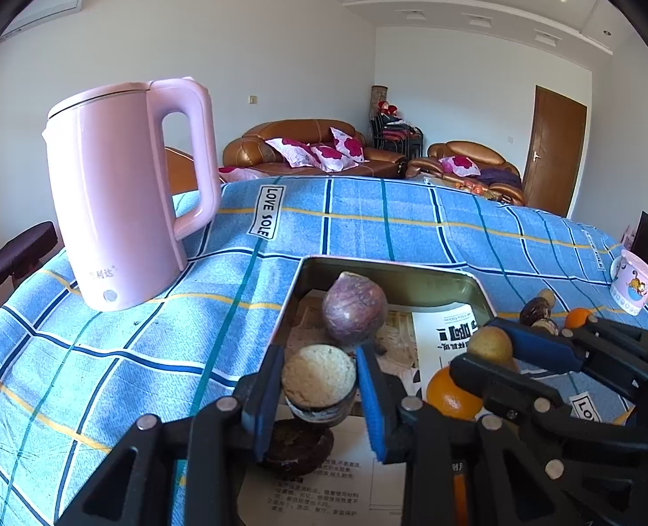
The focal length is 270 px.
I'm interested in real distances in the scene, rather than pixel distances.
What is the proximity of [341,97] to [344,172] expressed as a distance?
1706 millimetres

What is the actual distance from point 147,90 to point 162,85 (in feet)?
0.047

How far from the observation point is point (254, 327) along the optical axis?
0.680 ft

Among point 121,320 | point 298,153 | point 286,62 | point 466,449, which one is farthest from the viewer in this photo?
point 286,62

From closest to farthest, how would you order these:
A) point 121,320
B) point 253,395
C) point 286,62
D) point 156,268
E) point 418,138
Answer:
point 253,395 < point 121,320 < point 156,268 < point 286,62 < point 418,138

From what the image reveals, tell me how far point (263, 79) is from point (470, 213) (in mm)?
2754

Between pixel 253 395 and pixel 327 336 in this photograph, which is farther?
pixel 327 336

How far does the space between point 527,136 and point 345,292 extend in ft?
14.499

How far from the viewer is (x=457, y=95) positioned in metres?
3.158

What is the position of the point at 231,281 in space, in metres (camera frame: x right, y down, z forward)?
(-0.091, 0.017, 0.256)

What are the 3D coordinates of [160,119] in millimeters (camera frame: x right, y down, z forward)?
(-155, -142, 199)

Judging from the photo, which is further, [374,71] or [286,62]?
[374,71]

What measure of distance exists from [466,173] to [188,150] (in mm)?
3000

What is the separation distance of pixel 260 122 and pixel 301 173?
1.043 metres

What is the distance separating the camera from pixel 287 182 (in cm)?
37.8

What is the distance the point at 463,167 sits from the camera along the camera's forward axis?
2882 mm

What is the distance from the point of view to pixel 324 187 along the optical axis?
0.374m

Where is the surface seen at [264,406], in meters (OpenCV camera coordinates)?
(-0.019, 0.046, 0.077)

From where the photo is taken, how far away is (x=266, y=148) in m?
2.174

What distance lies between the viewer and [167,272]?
0.251 m

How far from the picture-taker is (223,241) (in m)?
0.315

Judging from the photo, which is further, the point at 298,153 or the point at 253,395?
the point at 298,153

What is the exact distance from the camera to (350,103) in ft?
11.348
